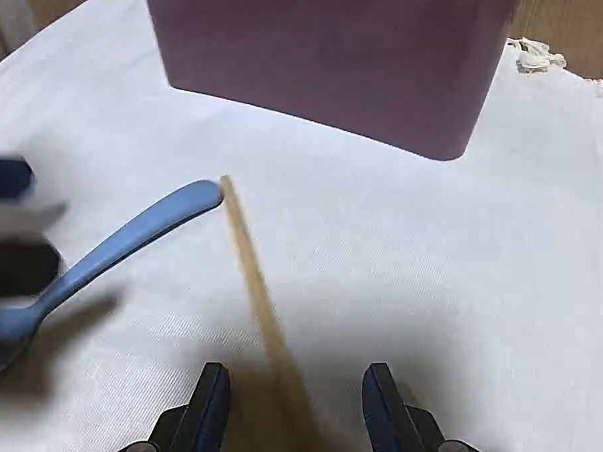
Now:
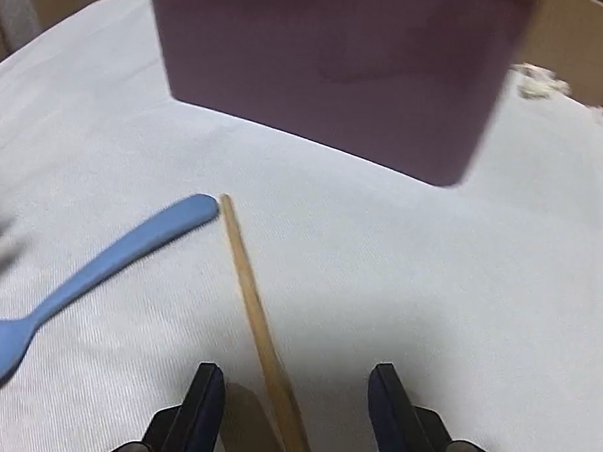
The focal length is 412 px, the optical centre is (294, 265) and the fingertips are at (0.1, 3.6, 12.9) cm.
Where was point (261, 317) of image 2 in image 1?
[265, 299]
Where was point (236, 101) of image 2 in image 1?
[232, 86]
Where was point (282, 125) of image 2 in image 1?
[280, 107]
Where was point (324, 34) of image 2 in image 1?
[316, 13]
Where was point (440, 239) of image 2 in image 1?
[441, 215]
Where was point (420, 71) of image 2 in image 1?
[413, 45]
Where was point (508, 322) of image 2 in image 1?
[513, 300]
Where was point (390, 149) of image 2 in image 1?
[388, 126]
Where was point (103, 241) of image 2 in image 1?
[107, 229]
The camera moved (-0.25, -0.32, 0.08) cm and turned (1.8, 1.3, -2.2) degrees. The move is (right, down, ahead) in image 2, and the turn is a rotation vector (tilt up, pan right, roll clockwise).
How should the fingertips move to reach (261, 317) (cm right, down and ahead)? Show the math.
Match in image 1: (265, 299)
Lens distortion: small
Without the rotation = (265, 299) rotated by (-1.8, -1.3, 2.2) degrees = (254, 311)
Shift in x = 254 - 261 = -7 px, too small to triangulate
Depth by eye: about 14.5 cm
Right of the camera = (x - centre x) * depth / focal length = (261 - 294) * 14.5 / 412 = -1.2 cm
Down from the camera = (y - centre y) * depth / focal length = (317 - 265) * 14.5 / 412 = 1.8 cm
Offset = (right, down, depth) - fingertips = (-1.2, 1.8, 14.5) - (0.1, 3.6, 12.9) = (-1.3, -1.8, 1.6) cm
If I closed now, would that point be between the fingertips? no
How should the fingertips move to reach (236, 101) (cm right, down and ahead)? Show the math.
Match in image 1: (232, 86)
Lens distortion: too large to triangulate
Depth by eye: about 20.2 cm
Right of the camera: about -3.1 cm
Down from the camera: about -8.6 cm
Offset = (right, down, depth) - fingertips = (-3.1, -8.6, 20.2) - (0.1, 3.6, 12.9) = (-3.2, -12.2, 7.3) cm
If I closed now, would that point be between the fingertips? no
